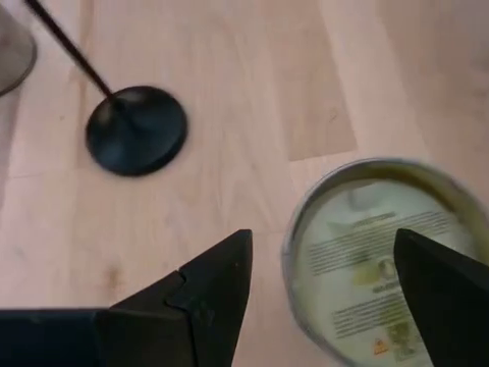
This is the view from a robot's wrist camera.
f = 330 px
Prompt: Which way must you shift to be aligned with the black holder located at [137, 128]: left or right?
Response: Left

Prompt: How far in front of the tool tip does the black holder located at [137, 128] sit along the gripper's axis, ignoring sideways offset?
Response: 125 millimeters

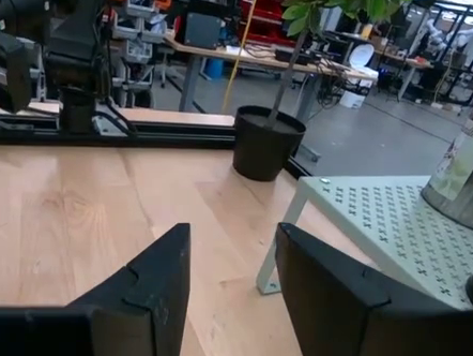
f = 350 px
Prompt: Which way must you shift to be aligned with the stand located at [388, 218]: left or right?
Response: Right

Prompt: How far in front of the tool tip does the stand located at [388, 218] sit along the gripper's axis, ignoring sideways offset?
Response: 147 millimeters

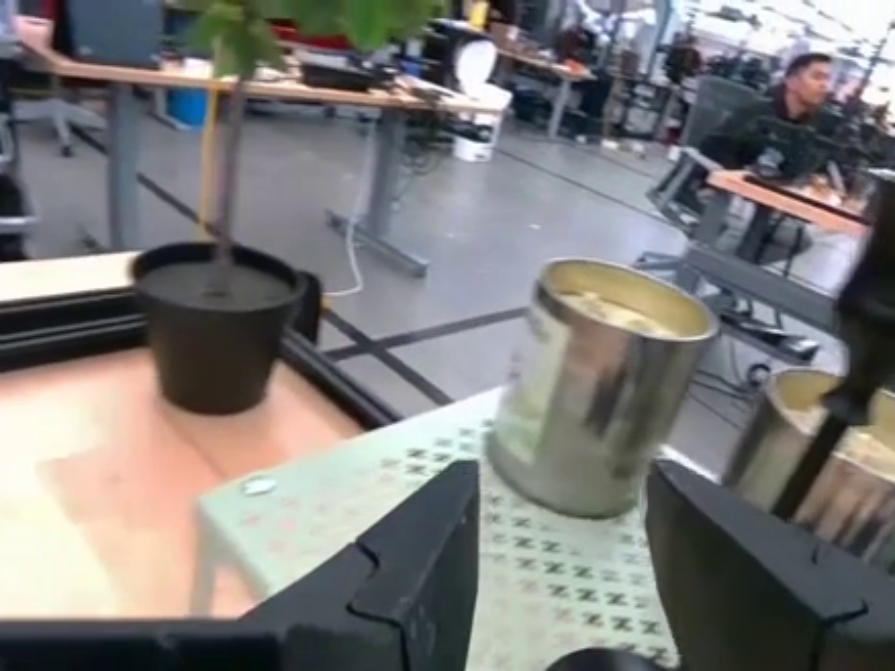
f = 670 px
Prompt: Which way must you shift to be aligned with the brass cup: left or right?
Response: Right

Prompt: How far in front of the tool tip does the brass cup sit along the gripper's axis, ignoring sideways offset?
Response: 137 millimeters

